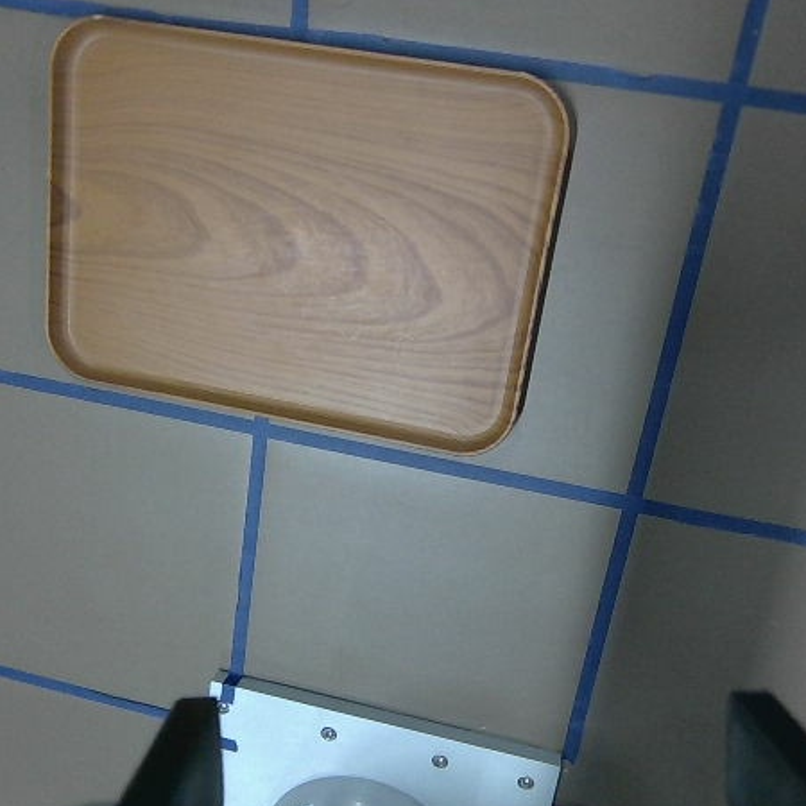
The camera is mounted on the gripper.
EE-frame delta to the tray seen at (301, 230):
2.9 in to the left, 5.2 in up, 13.8 in forward
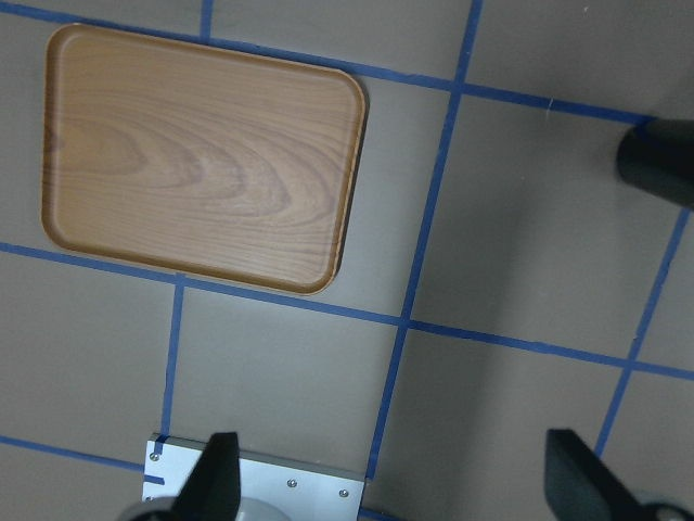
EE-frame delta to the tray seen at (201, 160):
6.3 in to the left, 4.8 in up, 13.7 in forward
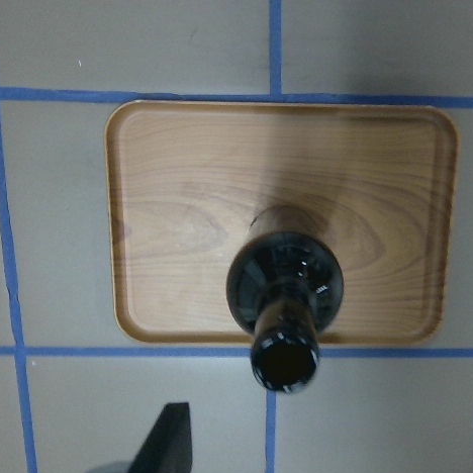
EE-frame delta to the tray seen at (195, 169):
3.9 in to the left, 3.8 in up, 10.5 in forward
